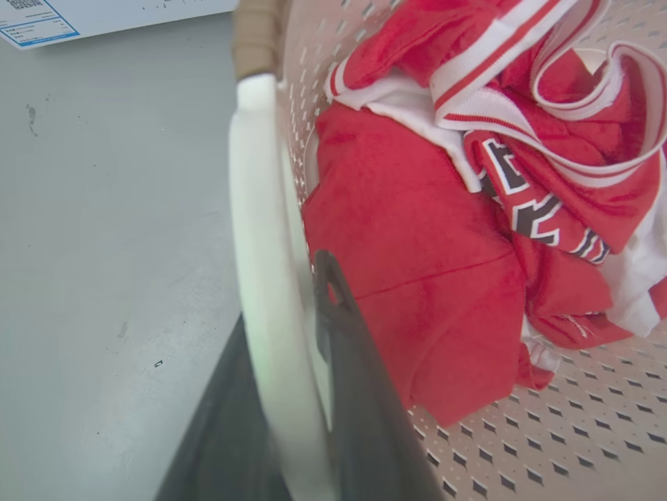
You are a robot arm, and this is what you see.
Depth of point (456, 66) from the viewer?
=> About 16.9 centimeters
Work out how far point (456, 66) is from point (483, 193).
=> About 7.6 centimeters
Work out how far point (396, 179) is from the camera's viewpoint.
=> About 20.2 centimeters
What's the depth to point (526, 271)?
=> About 21.1 centimeters
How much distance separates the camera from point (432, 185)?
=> About 20.6 centimeters
